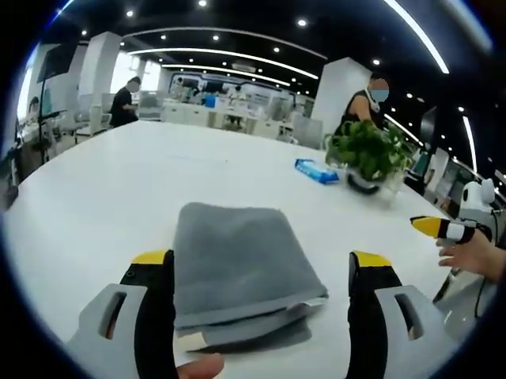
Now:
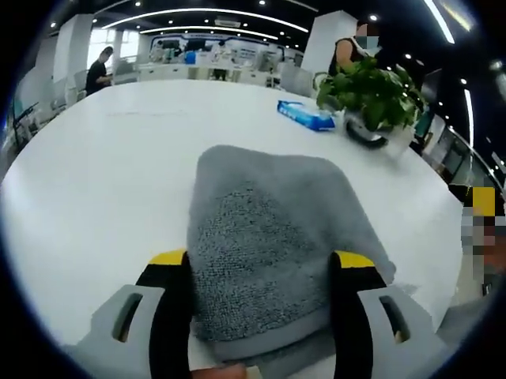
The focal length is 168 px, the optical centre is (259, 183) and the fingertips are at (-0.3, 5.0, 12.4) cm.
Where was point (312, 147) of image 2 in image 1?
[321, 197]
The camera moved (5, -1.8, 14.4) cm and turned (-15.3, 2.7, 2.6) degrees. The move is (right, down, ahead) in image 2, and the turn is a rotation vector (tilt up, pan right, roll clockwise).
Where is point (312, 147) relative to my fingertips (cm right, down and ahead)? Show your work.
Match in image 1: (321, 197)
Lens distortion: small
Corrected for the turn = (321, 197) rotated by (15.3, -2.7, -2.6) degrees = (313, 149)
Disparity in y = 149 - 147 = 2 px, too small to triangulate
Depth: about 33.4 cm
Right of the camera: about 11.1 cm
Down from the camera: about -7.5 cm
From the fingertips = (right, down, depth) - fingertips = (11.1, -7.5, 33.4) - (-0.3, 5.0, 12.4) = (11.4, -12.5, 21.0) cm
Would closing now pinch that exact spot? no
